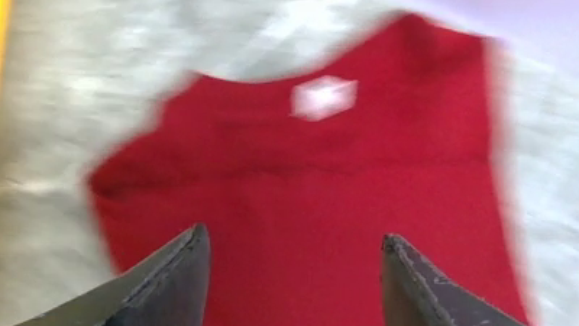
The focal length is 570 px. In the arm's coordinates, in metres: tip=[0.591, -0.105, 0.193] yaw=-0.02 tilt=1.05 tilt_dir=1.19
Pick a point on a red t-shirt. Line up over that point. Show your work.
Red t-shirt: at (300, 167)
Going straight down, the gripper lands at: (137, 229)
Offset right in the image ~ 0.095 m
Offset up in the image ~ 0.037 m
Image right, in the arm's axes = (cos(yaw), sin(yaw)) = (cos(-0.02), sin(-0.02)) = (1.000, -0.020)
Image up, in the arm's axes = (-sin(yaw), cos(yaw)) = (0.020, 1.000)
Move = offset right * image right + offset up * image up = 0.095 * (1.000, -0.020) + 0.037 * (0.020, 1.000) = (0.096, 0.035) m
Target = tip + move = (0.591, -0.105) + (0.096, 0.035) = (0.687, -0.070) m
Distance to move = sqrt(0.096**2 + 0.035**2) = 0.102 m
Already lined up (within 0.02 m)? 0.102 >= 0.02, so no
